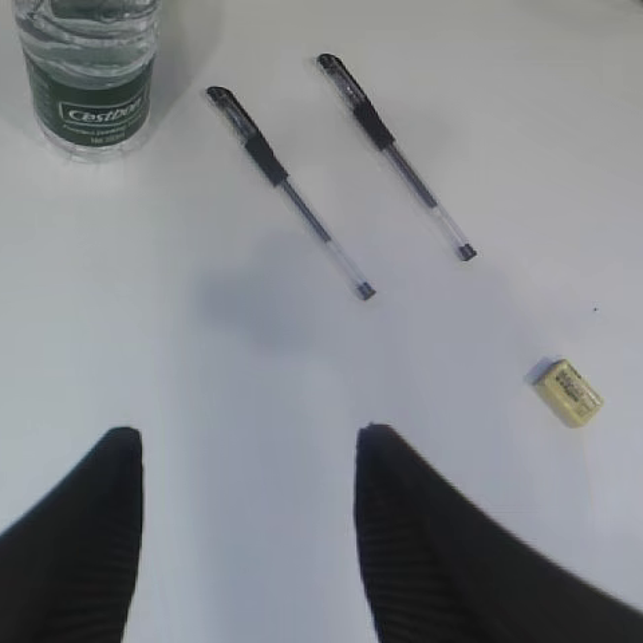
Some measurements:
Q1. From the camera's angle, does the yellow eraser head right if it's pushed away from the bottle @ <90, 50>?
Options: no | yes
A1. yes

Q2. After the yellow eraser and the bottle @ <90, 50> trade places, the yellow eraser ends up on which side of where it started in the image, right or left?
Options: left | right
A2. left

